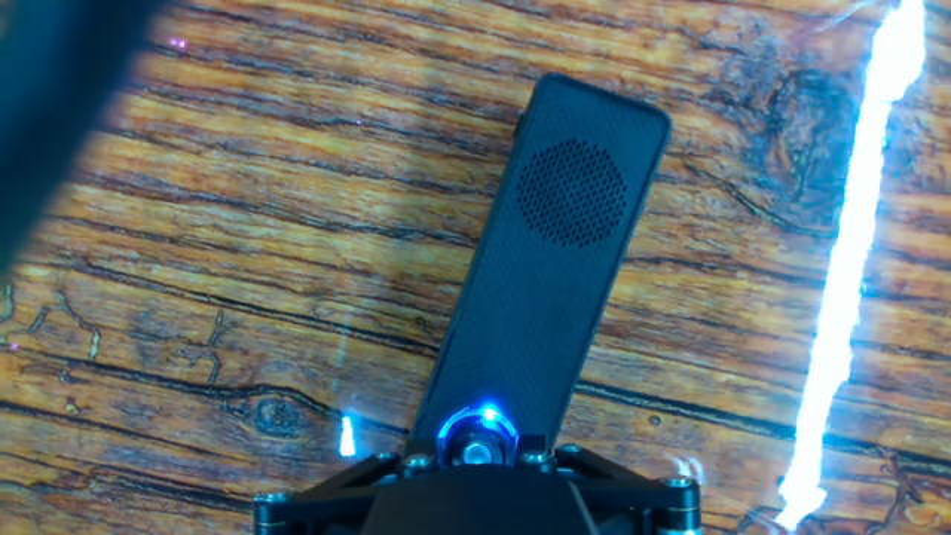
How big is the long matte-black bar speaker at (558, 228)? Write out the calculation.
True size ≈ 14.0 cm
Edges: (496, 407), (606, 92)
Size in pixels = √((606 - 496)² + (407 - 92)²) = 334 px
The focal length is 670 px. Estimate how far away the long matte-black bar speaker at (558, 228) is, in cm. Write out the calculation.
Distance from the camera = focal length · true size / size in pixels = 670 · 14.0 / 334 = 28.1 cm
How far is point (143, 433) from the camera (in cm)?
33.3
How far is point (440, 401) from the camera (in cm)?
28.6
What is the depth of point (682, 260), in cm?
34.5
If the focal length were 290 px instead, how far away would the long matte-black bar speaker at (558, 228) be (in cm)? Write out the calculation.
Distance from the camera = focal length · true size / size in pixels = 290 · 14.0 / 334 = 12.2 cm
